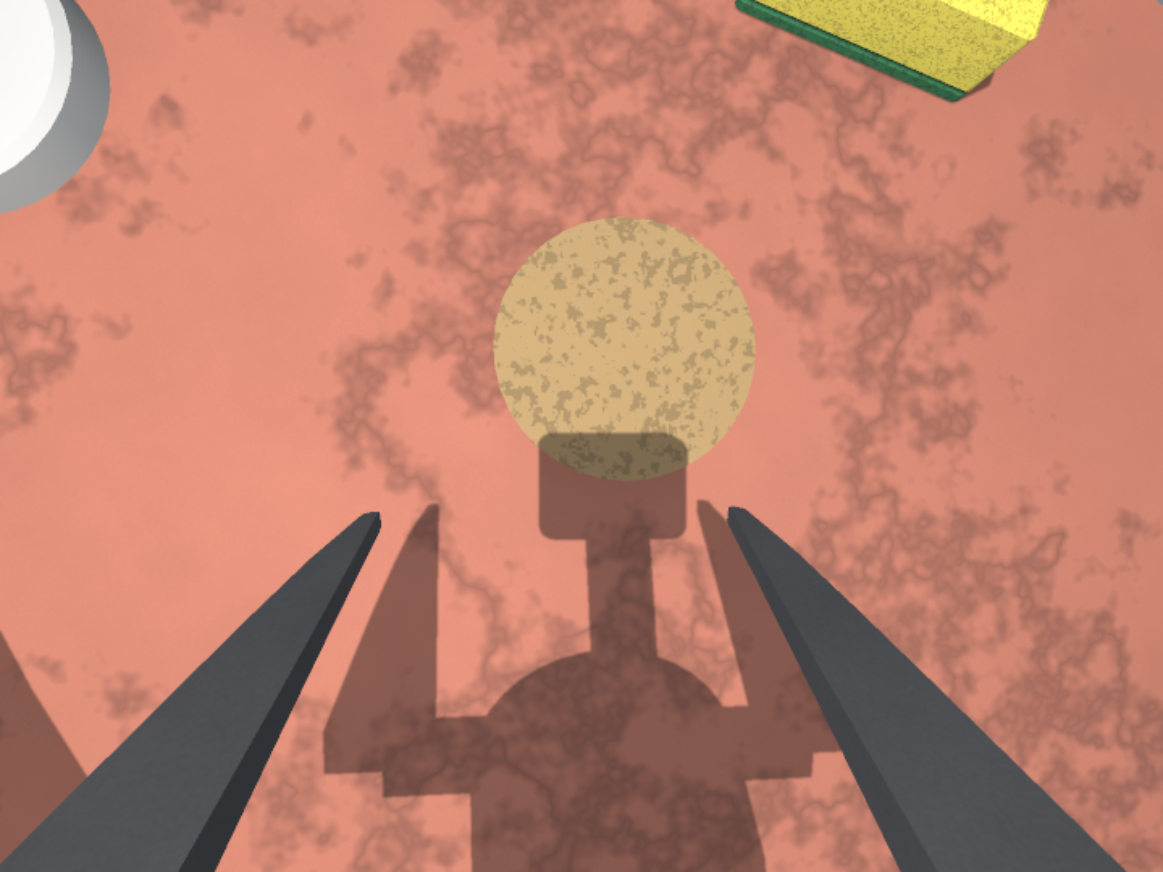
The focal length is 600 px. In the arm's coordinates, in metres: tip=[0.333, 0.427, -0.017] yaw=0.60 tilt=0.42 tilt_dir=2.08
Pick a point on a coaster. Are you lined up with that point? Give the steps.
Coaster: pixel (624, 349)
Where the gripper would land: (548, 492)
Error right in the image ≈ 0.029 m
Error up in the image ≈ 0.051 m
Image right, in the arm's axes = (cos(yaw), sin(yaw)) = (cos(0.60), sin(0.60)) = (0.825, 0.565)
Image up, in the arm's axes = (-sin(yaw), cos(yaw)) = (-0.565, 0.825)
Move = error right * image right + error up * image up = 0.029 * (0.825, 0.565) + 0.051 * (-0.565, 0.825) = (-0.005, 0.058) m
Goal = tip + move = (0.333, 0.427) + (-0.005, 0.058) = (0.328, 0.485) m
Length of the move = sqrt((-0.005)^2 + 0.058^2) = 0.058 m
Lined up (within 0.02 m)? 0.058 >= 0.02, so no
